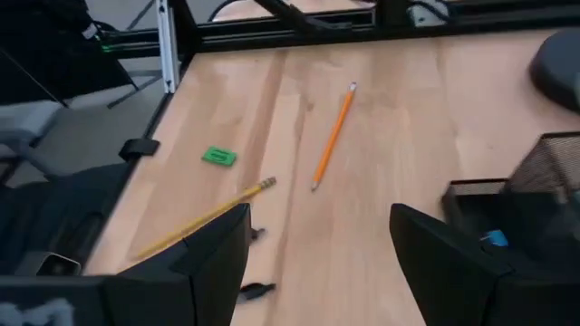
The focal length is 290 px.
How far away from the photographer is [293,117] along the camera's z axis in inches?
16.37

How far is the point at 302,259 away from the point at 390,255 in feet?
0.28

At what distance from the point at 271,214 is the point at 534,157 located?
0.25 m

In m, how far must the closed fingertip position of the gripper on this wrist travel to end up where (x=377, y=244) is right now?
0.21

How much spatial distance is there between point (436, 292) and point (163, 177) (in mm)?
377

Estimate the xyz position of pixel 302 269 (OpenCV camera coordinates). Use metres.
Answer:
(0.011, 0.105, 0.293)

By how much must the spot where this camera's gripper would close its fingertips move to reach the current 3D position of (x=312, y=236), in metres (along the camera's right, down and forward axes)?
(0.012, 0.059, 0.201)

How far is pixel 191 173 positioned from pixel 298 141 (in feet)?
0.48

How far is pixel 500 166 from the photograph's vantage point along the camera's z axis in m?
0.32

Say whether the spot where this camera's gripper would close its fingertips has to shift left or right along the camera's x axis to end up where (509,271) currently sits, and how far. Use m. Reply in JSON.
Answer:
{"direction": "right", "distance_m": 0.034}

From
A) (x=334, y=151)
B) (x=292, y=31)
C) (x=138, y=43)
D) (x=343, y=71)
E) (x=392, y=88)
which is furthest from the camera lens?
(x=138, y=43)

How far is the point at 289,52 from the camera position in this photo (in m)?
0.51

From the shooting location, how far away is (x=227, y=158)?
0.39 metres

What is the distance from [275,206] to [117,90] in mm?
1996

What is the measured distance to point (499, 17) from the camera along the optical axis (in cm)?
44.0

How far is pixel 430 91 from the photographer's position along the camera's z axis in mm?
401

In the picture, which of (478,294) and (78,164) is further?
(78,164)

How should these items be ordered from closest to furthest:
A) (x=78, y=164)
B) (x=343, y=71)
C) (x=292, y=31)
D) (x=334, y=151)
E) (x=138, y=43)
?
1. (x=334, y=151)
2. (x=343, y=71)
3. (x=292, y=31)
4. (x=138, y=43)
5. (x=78, y=164)

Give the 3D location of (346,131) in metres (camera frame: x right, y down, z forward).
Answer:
(0.073, -0.043, 0.385)

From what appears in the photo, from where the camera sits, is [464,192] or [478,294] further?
[464,192]

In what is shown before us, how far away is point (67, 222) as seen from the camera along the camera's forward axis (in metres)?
0.34

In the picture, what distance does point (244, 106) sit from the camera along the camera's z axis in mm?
445

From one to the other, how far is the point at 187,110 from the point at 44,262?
0.27m

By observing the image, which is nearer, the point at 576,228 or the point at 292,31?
the point at 576,228

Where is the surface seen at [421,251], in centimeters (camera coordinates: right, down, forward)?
(3.7, 2.5, 8.3)

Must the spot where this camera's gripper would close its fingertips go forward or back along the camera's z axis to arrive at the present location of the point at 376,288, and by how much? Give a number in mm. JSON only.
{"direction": "forward", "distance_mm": 162}

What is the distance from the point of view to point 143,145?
0.42 meters
